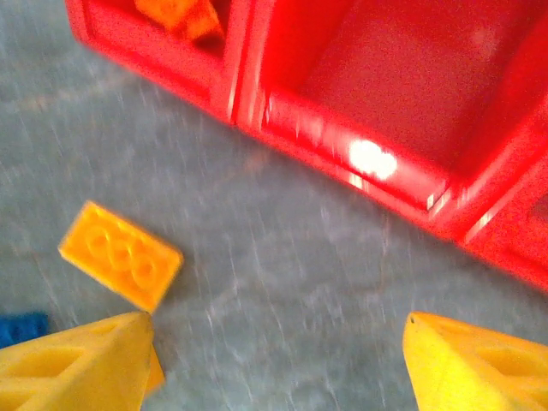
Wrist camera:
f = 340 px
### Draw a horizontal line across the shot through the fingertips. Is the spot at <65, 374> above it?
no

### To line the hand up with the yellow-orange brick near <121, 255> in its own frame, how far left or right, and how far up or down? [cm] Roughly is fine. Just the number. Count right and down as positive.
-8, 3

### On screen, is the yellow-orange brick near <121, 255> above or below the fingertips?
above

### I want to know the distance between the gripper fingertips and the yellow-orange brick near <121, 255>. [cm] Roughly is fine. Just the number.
12

